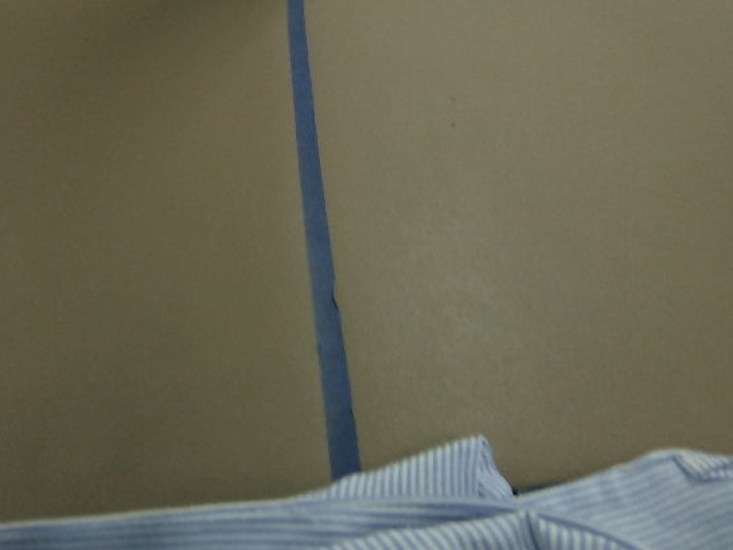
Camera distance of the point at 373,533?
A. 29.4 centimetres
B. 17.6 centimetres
B. 17.6 centimetres
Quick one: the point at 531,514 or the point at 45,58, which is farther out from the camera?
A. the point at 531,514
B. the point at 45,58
B. the point at 45,58
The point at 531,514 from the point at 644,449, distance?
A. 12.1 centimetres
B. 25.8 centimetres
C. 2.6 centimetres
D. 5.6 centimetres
D. 5.6 centimetres
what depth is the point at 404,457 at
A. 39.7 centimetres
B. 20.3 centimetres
B. 20.3 centimetres
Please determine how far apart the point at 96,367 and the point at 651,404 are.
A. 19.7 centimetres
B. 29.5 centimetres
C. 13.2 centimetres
A. 19.7 centimetres
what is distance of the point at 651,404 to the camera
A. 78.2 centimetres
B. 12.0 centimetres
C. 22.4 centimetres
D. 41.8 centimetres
C. 22.4 centimetres
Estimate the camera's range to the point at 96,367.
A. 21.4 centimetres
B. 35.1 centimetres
A. 21.4 centimetres
